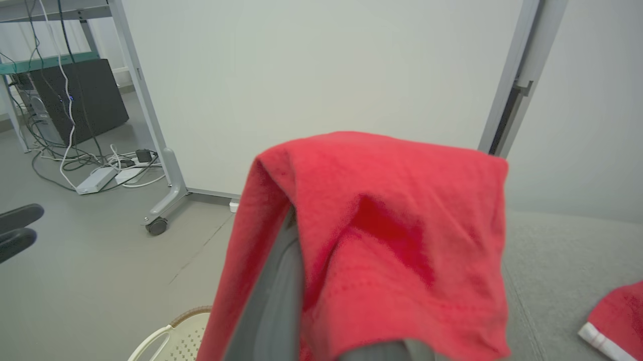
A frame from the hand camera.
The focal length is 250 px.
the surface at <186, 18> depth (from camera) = 0.613 m
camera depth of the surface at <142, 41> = 0.671 m
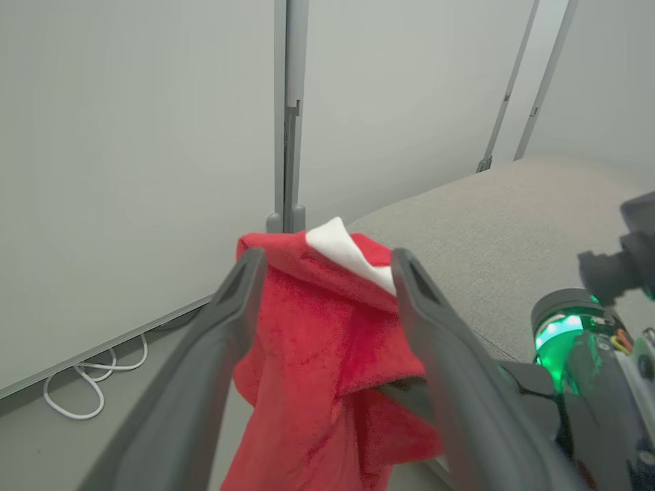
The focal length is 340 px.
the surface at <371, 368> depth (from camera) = 0.129 m
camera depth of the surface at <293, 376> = 0.126 m
